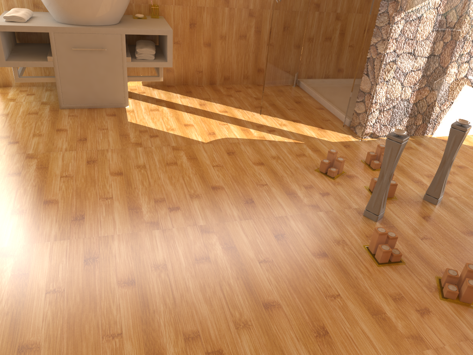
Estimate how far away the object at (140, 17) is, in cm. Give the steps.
Opposite edges: (132, 16), (146, 17)
Physical size ~ 10.8 cm
Apparent size = sqrt((146 - 132)**2 + (17 - 16)**2) = 14 px
Focal length ~ 410 px
Depth = focal length * physical size / apparent size = 410 * 10.8 / 14 = 316.3 cm
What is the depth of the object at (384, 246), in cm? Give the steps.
Opposite edges: (368, 252), (402, 252)
Physical size ~ 15.0 cm
Apparent size = 402 - 368 = 34 px
Depth = focal length * physical size / apparent size = 410 * 15.0 / 34 = 180.9 cm
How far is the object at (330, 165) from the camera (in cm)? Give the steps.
Opposite edges: (337, 151), (322, 173)
Physical size ~ 15.7 cm
Apparent size = sqrt((337 - 322)**2 + (173 - 151)**2) = 27 px
Depth = focal length * physical size / apparent size = 410 * 15.7 / 27 = 238.4 cm
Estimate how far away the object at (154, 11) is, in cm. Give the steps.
Opposite edges: (154, 4), (155, 18)
Physical size ~ 10.7 cm
Apparent size = sqrt((155 - 154)**2 + (18 - 4)**2) = 14 px
Depth = focal length * physical size / apparent size = 410 * 10.7 / 14 = 313.4 cm
